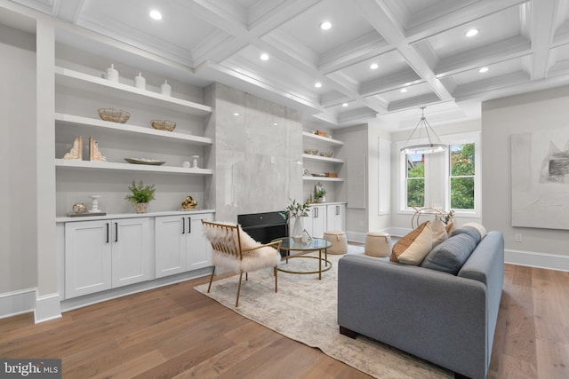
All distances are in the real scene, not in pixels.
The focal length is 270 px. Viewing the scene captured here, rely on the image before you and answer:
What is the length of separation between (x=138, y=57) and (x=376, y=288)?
367 cm

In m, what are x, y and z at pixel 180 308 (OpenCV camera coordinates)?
(-1.10, 1.25, 2.79)

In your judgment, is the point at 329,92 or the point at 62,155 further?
the point at 329,92

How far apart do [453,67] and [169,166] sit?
13.9 ft

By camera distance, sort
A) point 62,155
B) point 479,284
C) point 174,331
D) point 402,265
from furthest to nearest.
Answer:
point 62,155
point 174,331
point 402,265
point 479,284

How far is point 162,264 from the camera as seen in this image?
11.2 feet

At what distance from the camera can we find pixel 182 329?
2363 millimetres

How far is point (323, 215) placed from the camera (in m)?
6.05

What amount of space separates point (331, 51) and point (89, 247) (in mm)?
3736

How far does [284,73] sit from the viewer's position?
424 centimetres

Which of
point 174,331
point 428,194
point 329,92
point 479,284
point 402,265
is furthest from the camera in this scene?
point 428,194

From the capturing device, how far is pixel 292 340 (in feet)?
7.14

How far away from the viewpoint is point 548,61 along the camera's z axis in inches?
138

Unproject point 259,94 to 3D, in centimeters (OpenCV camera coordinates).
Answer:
(-43, -162, 453)

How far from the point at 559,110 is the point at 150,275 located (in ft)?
21.2

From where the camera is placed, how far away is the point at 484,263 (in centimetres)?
182

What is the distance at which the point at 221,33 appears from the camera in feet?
10.1

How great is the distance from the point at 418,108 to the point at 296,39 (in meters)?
3.42

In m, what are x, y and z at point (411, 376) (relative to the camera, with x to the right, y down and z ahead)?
(0.82, 1.21, 1.71)

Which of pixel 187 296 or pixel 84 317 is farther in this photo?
pixel 187 296

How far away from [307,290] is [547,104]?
483 cm

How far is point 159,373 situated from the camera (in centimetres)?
179

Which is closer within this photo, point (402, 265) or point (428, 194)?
point (402, 265)
